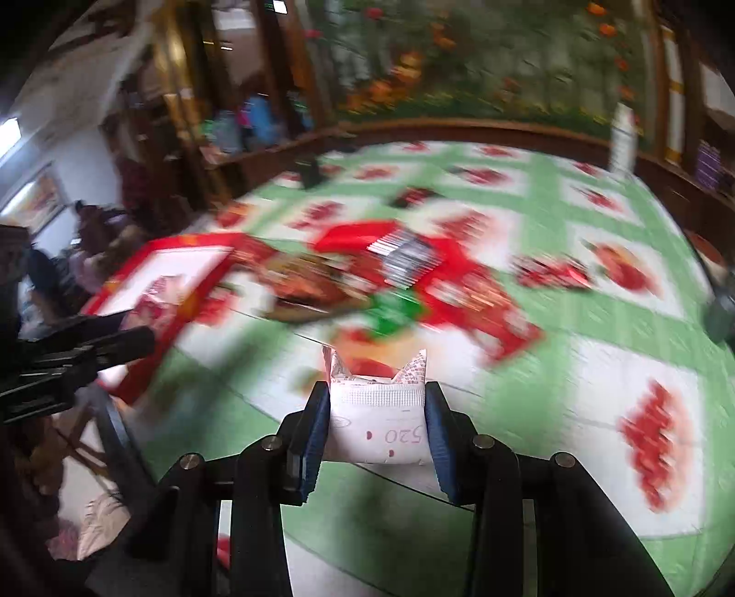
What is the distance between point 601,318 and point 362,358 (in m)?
0.198

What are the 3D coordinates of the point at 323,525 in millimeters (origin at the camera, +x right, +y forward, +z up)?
(-28, 121, -113)

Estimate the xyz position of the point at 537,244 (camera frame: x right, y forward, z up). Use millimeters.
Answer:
(174, 259, 77)

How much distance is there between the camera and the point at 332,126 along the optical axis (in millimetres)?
1344

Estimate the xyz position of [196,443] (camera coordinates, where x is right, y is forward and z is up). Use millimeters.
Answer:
(-133, 165, -95)

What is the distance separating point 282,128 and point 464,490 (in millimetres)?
1834

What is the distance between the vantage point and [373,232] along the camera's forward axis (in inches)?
11.46

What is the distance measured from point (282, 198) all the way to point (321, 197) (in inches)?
4.02

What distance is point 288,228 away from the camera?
1.260 ft

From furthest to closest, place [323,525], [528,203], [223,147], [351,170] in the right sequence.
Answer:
[223,147]
[351,170]
[528,203]
[323,525]

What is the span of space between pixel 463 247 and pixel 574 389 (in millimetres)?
177

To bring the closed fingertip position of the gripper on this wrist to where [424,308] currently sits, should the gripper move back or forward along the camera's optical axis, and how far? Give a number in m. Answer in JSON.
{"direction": "forward", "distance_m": 0.076}

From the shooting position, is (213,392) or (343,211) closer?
(213,392)

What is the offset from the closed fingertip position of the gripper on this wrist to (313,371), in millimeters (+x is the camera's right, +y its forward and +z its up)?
(-45, 69, -3)

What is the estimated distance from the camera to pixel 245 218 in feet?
1.512

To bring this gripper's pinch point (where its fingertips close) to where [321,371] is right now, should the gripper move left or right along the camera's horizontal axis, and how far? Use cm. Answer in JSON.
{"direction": "left", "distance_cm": 3.9}

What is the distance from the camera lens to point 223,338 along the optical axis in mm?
241

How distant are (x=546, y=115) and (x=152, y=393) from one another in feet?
4.988

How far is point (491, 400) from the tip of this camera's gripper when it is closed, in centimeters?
7.8

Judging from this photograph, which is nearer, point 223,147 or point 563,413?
point 563,413

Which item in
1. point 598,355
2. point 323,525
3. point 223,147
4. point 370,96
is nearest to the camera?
point 323,525

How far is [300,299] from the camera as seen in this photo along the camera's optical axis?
214mm

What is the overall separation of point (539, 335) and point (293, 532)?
0.206 m

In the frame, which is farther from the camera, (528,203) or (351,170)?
(351,170)

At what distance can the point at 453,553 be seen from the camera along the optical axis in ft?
0.329

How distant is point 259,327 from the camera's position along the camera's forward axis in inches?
9.55

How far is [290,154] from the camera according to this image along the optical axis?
139.6 centimetres
